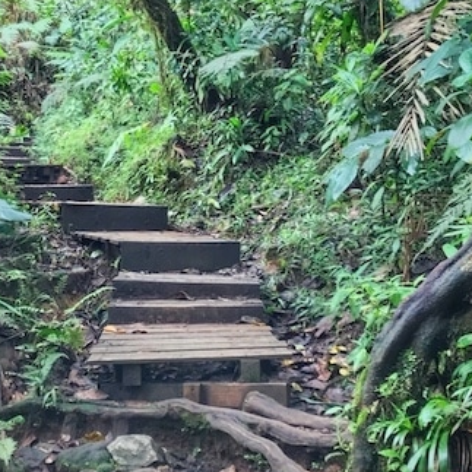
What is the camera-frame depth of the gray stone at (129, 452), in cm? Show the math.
Opposite edges: (108, 452), (157, 452)
True size parallel to the image plane ≈ 28.9 cm
Size in the image = 157 - 108 = 49 px
Focal length ≈ 850 px
Distance = focal length * true size / size in the image = 850 * 28.9 / 49 = 501.3 cm
